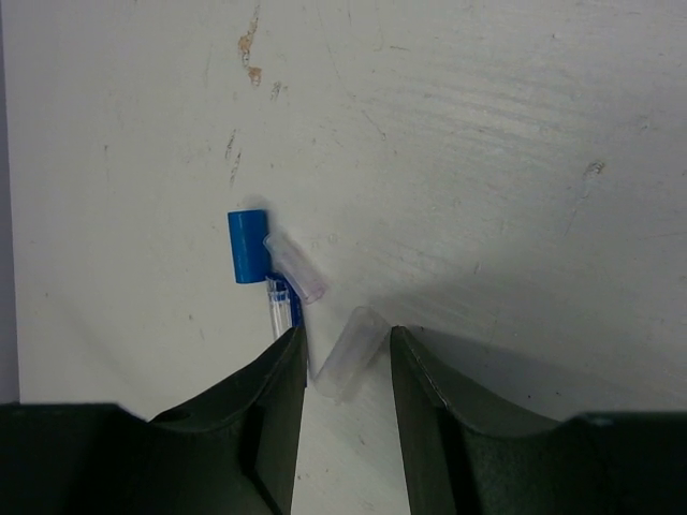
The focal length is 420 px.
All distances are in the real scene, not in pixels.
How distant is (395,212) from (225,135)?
0.094 meters

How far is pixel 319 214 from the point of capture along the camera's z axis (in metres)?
0.165

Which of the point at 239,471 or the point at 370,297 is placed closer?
the point at 239,471

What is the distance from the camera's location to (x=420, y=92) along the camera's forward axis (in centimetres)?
13.2

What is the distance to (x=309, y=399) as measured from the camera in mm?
185

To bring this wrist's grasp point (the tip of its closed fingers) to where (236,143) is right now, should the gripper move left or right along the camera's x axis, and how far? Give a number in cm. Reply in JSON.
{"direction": "left", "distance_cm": 5.0}

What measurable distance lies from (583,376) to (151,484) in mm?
113

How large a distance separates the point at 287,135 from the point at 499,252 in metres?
0.095

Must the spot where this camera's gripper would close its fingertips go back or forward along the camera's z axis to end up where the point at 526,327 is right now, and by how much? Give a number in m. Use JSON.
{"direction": "back", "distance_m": 0.025}

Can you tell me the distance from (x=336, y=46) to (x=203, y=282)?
0.436 feet

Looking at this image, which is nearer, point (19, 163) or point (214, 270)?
point (214, 270)

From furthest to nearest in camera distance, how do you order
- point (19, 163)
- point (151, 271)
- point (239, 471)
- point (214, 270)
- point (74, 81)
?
1. point (19, 163)
2. point (74, 81)
3. point (151, 271)
4. point (214, 270)
5. point (239, 471)

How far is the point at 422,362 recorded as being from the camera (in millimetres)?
106

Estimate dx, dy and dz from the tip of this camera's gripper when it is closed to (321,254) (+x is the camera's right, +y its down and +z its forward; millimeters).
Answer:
(-11, -22, 18)

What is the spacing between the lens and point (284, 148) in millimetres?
170

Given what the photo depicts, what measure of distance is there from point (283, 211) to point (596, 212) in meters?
0.114

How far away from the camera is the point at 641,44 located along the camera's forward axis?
98mm

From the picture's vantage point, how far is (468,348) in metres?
0.136

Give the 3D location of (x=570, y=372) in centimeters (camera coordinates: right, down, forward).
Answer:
(6.2, 3.1, 11.9)

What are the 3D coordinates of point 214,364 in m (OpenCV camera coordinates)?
(-0.074, 0.053, 0.225)

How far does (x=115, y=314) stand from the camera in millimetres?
288

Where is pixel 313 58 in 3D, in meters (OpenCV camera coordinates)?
(-0.014, -0.076, 0.155)

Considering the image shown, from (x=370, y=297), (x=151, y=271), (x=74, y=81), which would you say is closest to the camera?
(x=370, y=297)

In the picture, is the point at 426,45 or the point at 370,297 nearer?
the point at 426,45

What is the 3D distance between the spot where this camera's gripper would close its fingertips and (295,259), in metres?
0.039

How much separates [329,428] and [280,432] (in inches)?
3.59

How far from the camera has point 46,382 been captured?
1.326 feet
